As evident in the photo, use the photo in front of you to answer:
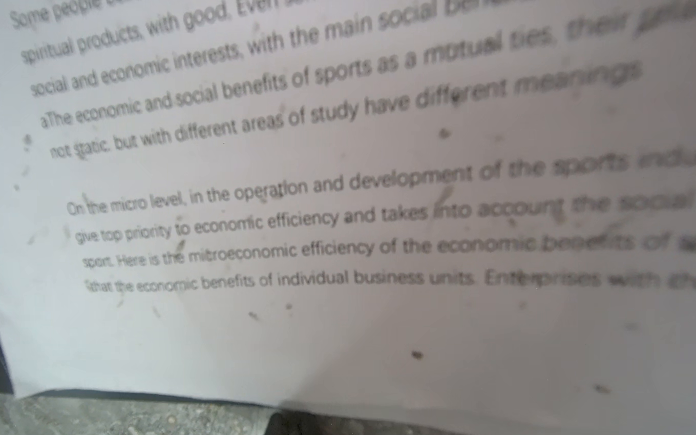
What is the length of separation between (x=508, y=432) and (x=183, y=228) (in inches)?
3.43

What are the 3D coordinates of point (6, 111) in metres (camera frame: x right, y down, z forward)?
(-0.079, -0.023, 0.069)

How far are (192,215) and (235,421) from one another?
61mm

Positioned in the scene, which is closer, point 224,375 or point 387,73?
point 387,73

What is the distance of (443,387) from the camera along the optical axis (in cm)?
7.9

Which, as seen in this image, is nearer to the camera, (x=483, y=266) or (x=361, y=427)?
(x=483, y=266)

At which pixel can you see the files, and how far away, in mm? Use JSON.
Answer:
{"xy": [357, 338], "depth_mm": 78}

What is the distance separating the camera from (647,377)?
72 millimetres

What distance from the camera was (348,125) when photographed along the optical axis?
0.07 m

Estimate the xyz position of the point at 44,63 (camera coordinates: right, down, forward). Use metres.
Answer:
(-0.066, -0.032, 0.067)

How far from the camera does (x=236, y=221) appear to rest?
73 millimetres

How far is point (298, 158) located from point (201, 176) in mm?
22

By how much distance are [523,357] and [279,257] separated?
0.05 meters

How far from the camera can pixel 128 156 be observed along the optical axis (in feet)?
0.23

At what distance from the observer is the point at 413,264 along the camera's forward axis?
0.07 m

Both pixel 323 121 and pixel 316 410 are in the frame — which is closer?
pixel 323 121

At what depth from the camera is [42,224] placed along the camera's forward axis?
76mm

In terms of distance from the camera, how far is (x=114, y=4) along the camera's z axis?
63 millimetres
